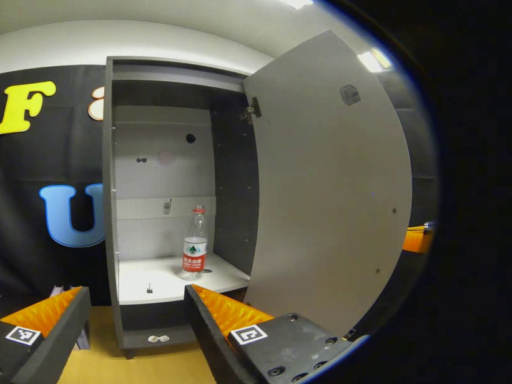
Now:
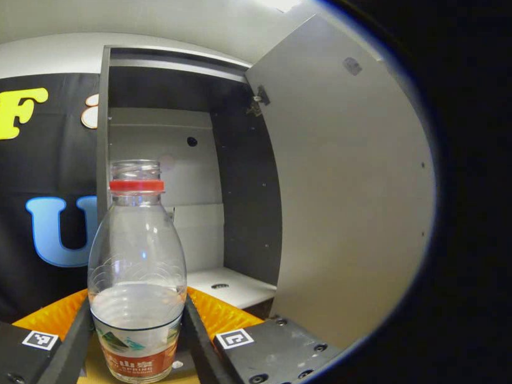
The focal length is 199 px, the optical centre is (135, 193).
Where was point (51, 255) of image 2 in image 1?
[63, 237]
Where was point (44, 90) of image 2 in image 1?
[51, 84]
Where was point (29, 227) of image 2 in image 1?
[43, 213]
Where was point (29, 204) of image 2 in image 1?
[42, 192]
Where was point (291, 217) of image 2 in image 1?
[266, 220]
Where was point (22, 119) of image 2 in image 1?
[32, 112]
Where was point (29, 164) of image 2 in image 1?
[41, 156]
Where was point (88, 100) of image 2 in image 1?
[95, 93]
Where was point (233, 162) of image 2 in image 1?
[226, 161]
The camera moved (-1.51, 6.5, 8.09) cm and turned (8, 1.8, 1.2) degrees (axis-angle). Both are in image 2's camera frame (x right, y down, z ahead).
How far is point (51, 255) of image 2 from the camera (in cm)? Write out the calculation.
In image 1: (63, 237)
Lens distortion: too large to triangulate
Depth ~ 64.7 cm
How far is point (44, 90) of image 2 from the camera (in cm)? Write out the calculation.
In image 1: (51, 84)
Lens distortion: too large to triangulate
Depth ~ 75.6 cm
